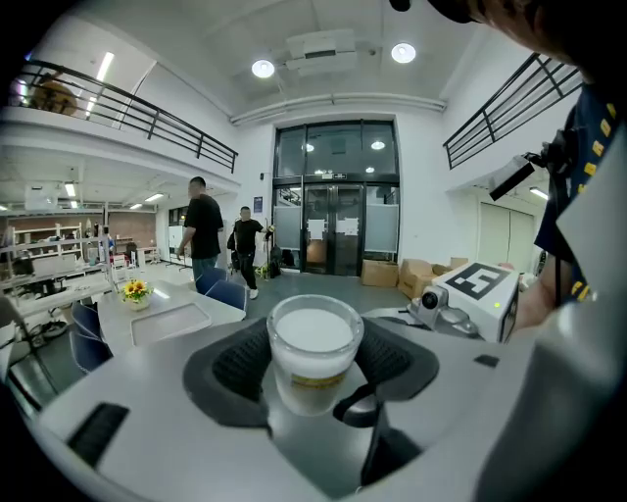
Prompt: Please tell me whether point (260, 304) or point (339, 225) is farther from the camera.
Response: Point (339, 225) sits farther back.

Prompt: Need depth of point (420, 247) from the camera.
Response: Depth: 3.20 meters.

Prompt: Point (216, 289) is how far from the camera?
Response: 0.96 meters from the camera.

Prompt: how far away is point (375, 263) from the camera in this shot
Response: Point (375, 263) sits about 3.30 meters away.

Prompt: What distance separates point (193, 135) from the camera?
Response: I'd estimate 2.41 meters.

